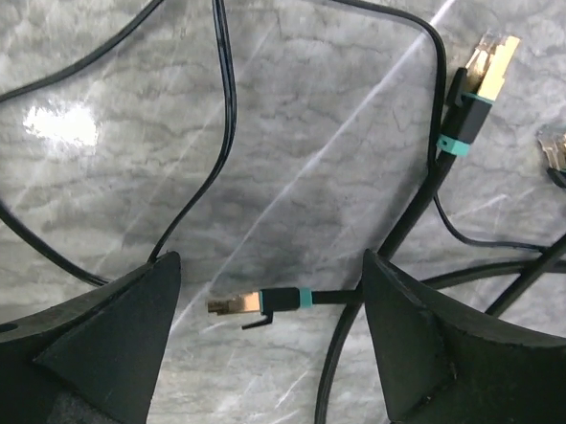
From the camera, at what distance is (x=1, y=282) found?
0.461 ft

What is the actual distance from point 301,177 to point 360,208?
30 mm

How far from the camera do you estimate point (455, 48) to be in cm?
13.6

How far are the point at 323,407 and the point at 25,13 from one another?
21.4 centimetres

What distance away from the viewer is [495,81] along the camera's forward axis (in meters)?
0.131

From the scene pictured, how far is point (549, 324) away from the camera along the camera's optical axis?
222 mm

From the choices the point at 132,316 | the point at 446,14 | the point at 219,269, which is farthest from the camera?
the point at 219,269

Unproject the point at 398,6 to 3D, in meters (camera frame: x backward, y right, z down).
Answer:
(-0.125, 0.039, -0.069)

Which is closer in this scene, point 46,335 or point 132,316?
point 46,335

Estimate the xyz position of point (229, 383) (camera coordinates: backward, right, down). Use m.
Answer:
(-0.189, -0.027, 0.087)

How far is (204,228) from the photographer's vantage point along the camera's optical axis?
14.8 centimetres

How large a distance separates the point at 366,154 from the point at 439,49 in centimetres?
4.4

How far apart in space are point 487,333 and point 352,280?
10.6 cm

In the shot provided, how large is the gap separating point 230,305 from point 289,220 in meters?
0.042

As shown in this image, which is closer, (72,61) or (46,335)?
(46,335)

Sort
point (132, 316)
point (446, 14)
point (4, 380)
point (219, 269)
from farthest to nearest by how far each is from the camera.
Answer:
point (219, 269)
point (446, 14)
point (132, 316)
point (4, 380)

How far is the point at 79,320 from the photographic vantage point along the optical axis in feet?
0.263

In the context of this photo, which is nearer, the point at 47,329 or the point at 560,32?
the point at 47,329

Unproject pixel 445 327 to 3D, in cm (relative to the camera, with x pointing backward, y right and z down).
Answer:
(-7.5, 3.3, 2.3)

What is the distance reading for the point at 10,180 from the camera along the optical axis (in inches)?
4.92

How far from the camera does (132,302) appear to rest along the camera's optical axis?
0.335 feet

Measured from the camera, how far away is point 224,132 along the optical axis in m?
0.133

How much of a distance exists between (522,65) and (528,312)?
14.1 cm
